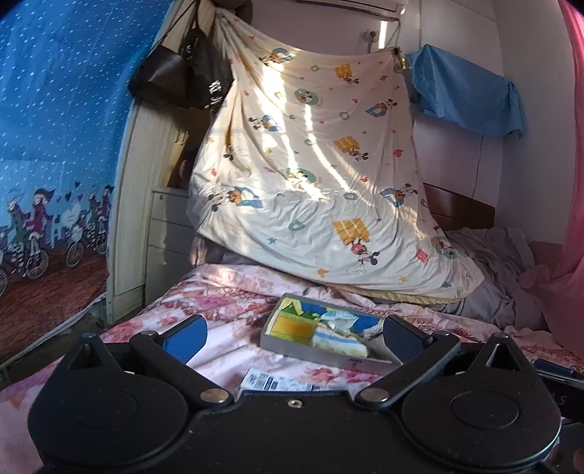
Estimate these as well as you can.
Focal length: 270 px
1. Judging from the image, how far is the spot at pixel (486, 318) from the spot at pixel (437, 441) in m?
0.986
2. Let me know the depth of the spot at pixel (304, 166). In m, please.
1.123
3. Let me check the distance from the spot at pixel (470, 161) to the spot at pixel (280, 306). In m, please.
1.580
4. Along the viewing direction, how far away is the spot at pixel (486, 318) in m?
0.765
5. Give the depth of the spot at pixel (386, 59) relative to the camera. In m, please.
1.289
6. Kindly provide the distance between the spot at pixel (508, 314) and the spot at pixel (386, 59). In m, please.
1.514
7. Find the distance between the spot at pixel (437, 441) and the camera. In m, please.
0.040
